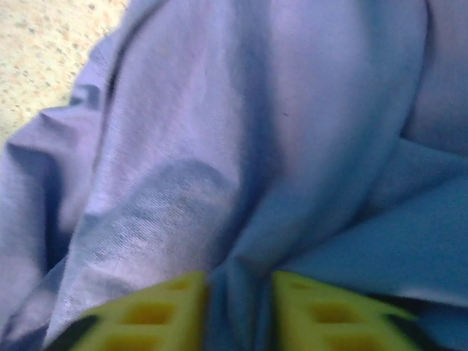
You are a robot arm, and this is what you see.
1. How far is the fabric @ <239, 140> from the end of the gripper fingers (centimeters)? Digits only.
5.0
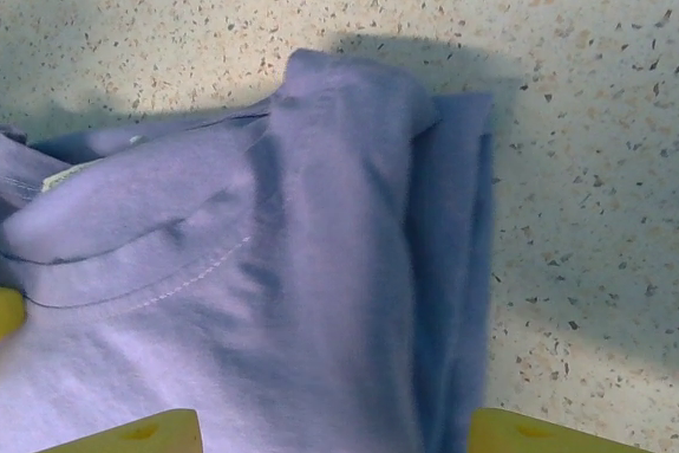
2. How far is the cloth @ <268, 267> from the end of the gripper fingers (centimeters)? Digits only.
6.3
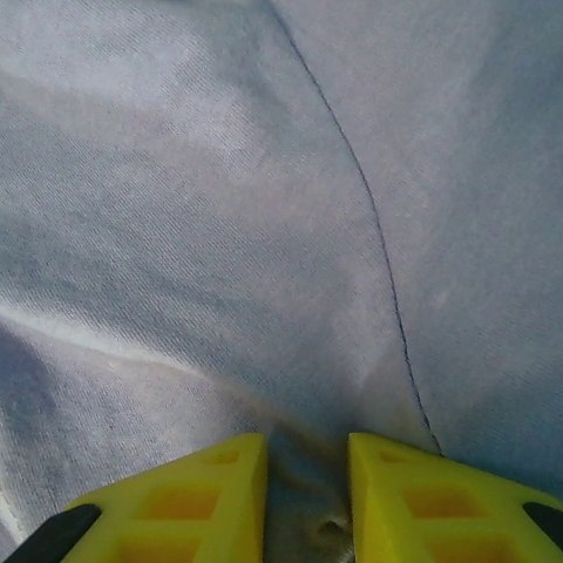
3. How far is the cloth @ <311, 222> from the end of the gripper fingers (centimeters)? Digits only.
5.0
